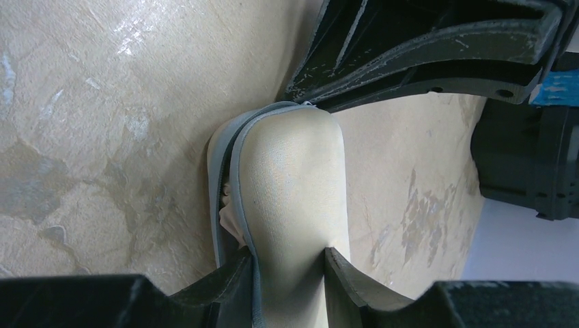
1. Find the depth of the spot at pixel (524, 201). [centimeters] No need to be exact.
approximately 49 cm
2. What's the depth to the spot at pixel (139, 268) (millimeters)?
approximately 141 mm
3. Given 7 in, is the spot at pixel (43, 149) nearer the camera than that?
yes
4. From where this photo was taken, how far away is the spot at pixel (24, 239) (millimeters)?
approximately 110 mm
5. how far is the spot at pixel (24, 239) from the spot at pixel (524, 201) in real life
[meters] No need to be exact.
approximately 0.62 m
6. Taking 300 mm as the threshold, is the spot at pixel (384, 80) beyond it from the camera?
no
